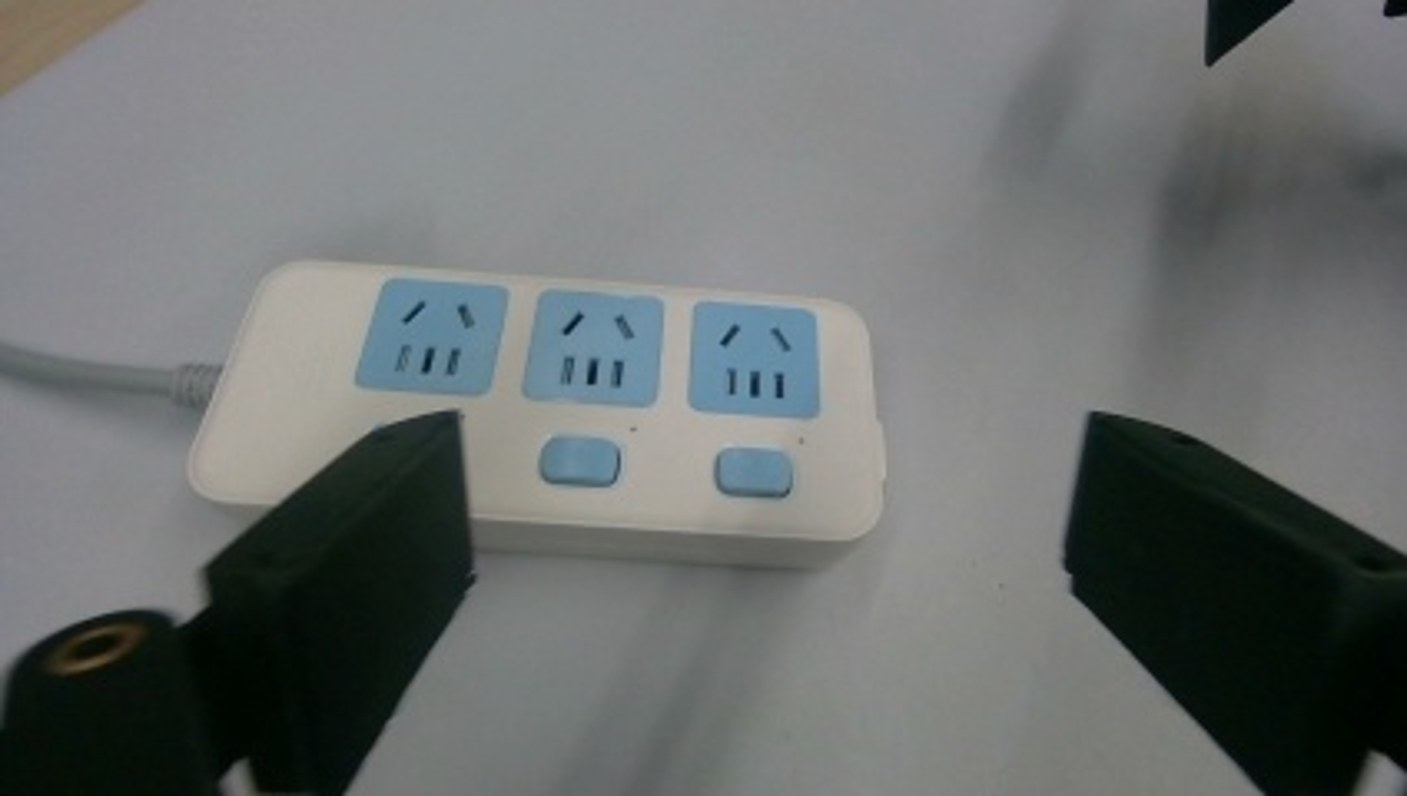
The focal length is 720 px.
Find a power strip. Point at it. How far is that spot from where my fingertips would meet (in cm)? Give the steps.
Where the fingertips would meet: pixel (765, 446), depth: about 11.4 cm
Power strip: pixel (665, 406), depth: about 18.4 cm
Forward = object depth - fingertip depth = 18.4 - 11.4 = 7.0 cm
Right of the fingertips: about -1.9 cm
Down from the fingertips: about -0.6 cm
Straight-line distance = sqrt(forward^2 + right^2 + down^2) = sqrt(7.0^2 + (-1.9)^2 + (-0.6)^2) = 7.3 cm
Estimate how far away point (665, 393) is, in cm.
18.5
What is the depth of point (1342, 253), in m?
0.27
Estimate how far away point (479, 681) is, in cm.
17.7
